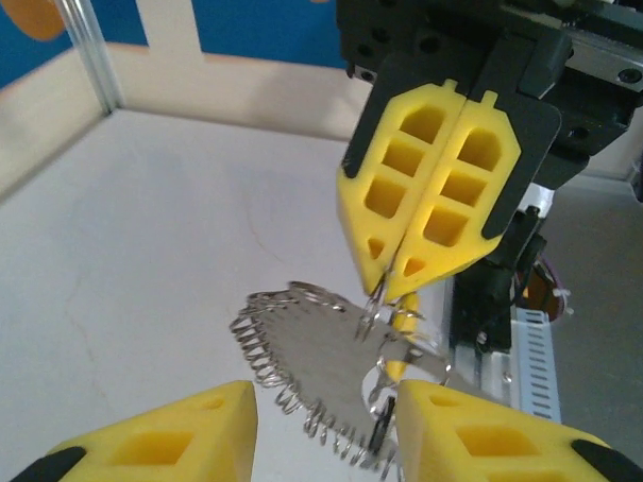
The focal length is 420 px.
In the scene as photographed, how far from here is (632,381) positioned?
0.459 m

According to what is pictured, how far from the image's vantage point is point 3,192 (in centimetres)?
71.0

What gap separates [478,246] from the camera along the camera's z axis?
4.65 inches

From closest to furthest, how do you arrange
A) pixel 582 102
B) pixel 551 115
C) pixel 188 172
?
1. pixel 551 115
2. pixel 582 102
3. pixel 188 172

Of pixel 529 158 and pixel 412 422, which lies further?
pixel 529 158

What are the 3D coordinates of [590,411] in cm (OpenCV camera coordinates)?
(28.5, 18.1, 43.7)

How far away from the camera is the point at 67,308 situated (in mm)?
532

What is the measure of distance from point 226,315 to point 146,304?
0.110 meters

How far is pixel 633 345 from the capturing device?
1.609 ft

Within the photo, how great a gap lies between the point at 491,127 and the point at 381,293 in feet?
0.183

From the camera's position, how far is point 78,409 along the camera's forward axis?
44.2cm

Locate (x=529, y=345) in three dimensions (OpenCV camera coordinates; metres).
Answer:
(0.247, 0.124, 0.493)

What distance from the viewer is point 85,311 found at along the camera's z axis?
0.528 metres

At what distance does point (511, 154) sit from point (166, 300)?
506mm

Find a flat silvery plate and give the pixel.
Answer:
[319,363]

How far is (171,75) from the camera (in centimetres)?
83.2

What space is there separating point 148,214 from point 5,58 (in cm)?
35.6
